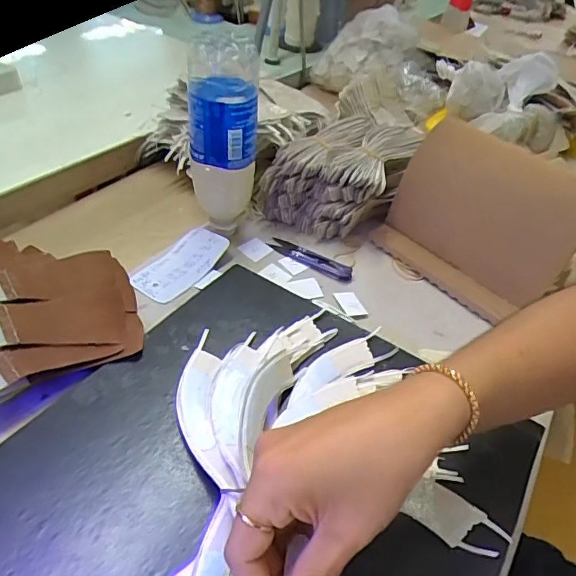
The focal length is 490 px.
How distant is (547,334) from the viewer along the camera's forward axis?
29.9 cm

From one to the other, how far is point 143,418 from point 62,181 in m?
0.350

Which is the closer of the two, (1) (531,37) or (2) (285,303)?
(2) (285,303)

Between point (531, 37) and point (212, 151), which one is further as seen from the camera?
point (531, 37)

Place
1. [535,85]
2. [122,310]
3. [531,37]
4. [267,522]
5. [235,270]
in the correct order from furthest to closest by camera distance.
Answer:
[531,37] → [535,85] → [235,270] → [122,310] → [267,522]

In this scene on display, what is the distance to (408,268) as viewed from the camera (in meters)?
0.536

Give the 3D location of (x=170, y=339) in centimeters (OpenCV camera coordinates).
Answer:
(-9.8, 4.2, 40.5)

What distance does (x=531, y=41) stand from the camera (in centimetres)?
130.4

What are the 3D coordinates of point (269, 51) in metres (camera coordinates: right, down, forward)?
(-0.035, -0.442, 0.915)

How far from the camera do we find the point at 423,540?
0.310 metres

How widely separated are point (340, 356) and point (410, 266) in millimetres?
177

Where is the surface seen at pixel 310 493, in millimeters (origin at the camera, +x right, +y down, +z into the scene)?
(10, 91, 217)

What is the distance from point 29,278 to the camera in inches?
16.62

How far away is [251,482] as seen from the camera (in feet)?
0.737

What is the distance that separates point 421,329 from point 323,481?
0.928ft

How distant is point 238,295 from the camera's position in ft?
1.492

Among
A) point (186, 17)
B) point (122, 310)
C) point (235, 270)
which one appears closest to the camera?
point (122, 310)

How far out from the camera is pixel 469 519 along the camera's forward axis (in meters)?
0.316

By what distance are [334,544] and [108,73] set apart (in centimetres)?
111.0

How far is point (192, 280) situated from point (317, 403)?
196 mm

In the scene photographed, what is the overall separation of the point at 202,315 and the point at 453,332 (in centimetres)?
23.9

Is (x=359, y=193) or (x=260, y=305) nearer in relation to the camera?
(x=260, y=305)

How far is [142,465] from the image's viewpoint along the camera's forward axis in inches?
12.92
